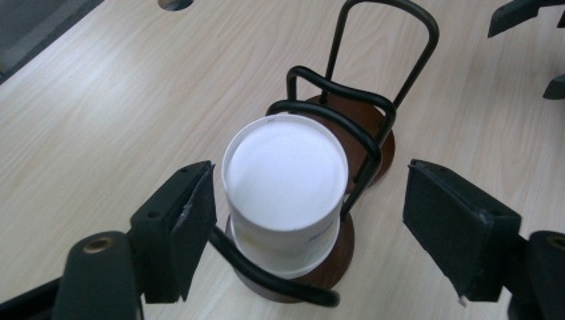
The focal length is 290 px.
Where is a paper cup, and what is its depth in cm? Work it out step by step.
Pixel: (285, 160)
Edge pixels: (228, 196), (343, 196)
Size in pixels = 343 - 228 = 115 px
Actual size ≈ 4.9 cm
Depth = focal length × actual size / size in pixels = 290 × 4.9 / 115 = 12.4 cm
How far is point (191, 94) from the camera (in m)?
0.316
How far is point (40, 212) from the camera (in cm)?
25.8
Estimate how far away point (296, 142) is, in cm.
13.5
